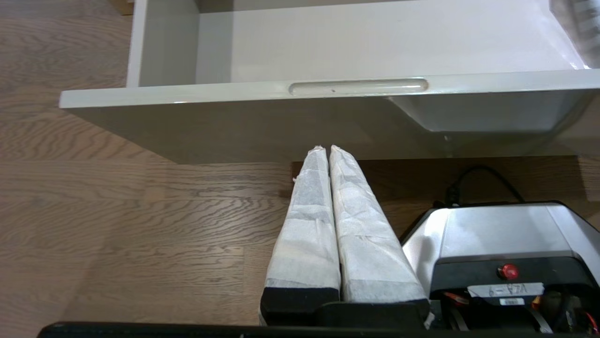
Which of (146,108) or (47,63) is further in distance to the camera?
(47,63)

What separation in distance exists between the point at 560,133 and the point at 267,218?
0.677 metres

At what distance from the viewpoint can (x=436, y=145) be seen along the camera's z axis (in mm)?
389

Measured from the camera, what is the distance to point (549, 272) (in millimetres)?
564

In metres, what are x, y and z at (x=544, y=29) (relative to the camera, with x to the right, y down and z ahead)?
(0.406, -0.241, 0.504)

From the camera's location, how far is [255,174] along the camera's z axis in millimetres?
900

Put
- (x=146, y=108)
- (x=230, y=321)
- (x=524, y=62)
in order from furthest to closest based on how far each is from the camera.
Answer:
(x=230, y=321), (x=524, y=62), (x=146, y=108)

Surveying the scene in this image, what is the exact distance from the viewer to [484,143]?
1.268ft

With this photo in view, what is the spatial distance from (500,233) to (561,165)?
44.8 cm

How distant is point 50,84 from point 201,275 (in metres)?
0.831

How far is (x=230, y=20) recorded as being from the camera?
0.545 meters

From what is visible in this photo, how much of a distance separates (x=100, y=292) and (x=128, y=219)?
0.213 meters

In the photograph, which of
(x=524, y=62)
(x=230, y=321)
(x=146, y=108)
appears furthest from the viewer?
(x=230, y=321)

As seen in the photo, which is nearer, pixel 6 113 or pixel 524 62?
pixel 524 62

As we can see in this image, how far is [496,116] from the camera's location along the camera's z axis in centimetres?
30.9

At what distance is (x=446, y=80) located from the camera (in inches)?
10.66

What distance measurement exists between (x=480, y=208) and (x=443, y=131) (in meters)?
0.328

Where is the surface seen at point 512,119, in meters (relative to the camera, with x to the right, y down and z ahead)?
(0.219, -0.057, 0.314)

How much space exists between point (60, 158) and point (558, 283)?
1.325m

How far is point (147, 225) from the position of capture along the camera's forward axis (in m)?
0.889

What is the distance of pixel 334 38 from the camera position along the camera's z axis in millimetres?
524

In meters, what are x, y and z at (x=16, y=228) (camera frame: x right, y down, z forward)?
(-0.868, 0.167, 0.917)

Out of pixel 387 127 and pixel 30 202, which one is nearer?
pixel 387 127
